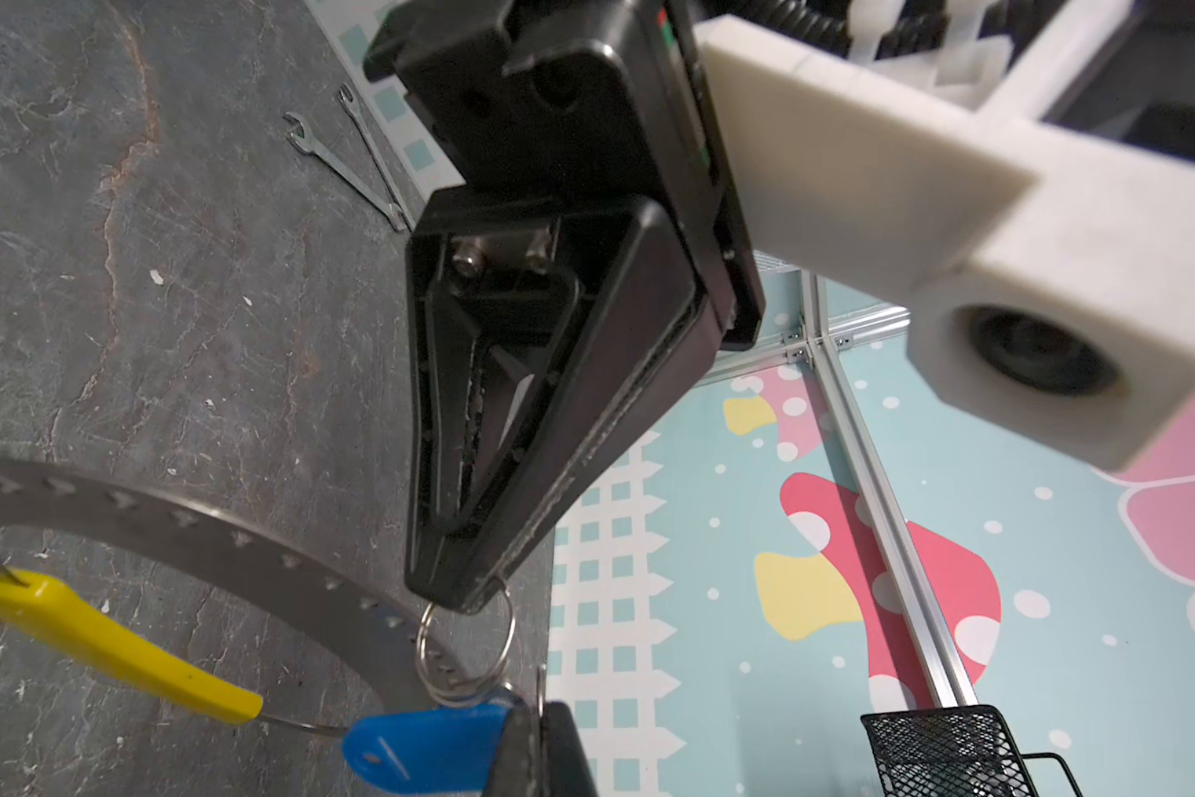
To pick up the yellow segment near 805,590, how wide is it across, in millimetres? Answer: 95
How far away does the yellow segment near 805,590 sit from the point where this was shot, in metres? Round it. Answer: 0.63
